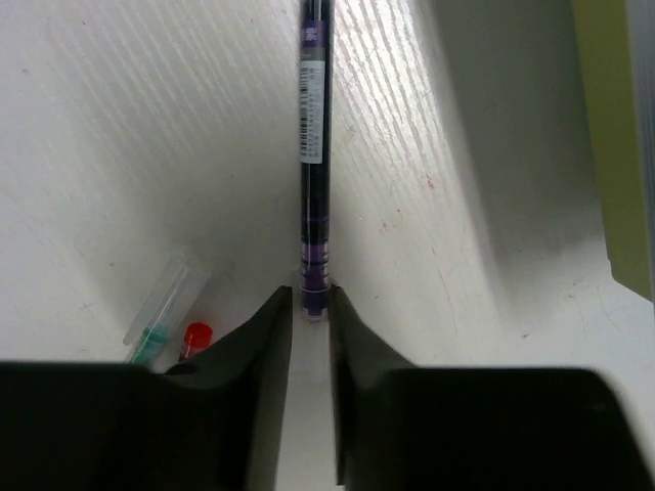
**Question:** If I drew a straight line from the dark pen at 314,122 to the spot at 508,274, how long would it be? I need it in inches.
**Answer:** 3.6

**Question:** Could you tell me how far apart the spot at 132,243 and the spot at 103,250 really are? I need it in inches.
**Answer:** 0.4

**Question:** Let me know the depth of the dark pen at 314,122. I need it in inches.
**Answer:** 4.9

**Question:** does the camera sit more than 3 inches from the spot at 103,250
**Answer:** Yes

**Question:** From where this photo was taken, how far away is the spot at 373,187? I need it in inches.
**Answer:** 5.4

